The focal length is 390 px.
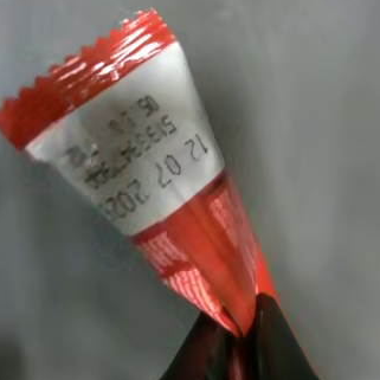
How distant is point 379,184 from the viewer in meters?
0.105

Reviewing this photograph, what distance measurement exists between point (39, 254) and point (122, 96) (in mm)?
44

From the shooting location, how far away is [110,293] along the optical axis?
0.343 feet

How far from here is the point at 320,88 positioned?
96 mm

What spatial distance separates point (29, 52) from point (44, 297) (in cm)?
5.9

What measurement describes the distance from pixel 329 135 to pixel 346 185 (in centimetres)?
1.5

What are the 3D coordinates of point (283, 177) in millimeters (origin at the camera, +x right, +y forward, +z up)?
(26, 102, 4)

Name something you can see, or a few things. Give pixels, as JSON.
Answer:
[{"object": "red packet", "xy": [148, 170]}]

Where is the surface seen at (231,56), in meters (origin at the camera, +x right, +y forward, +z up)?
(0.010, 0.093, 0.033)

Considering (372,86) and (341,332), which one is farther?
(341,332)

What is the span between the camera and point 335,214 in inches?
4.18

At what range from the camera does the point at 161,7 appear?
0.089 metres

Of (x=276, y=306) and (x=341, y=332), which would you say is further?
(x=341, y=332)

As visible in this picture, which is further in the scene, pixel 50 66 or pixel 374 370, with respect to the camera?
pixel 374 370

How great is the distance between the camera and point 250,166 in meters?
0.101

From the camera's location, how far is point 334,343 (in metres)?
0.118

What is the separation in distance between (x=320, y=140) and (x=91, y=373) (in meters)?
0.091

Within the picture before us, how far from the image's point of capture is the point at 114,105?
8.6 centimetres
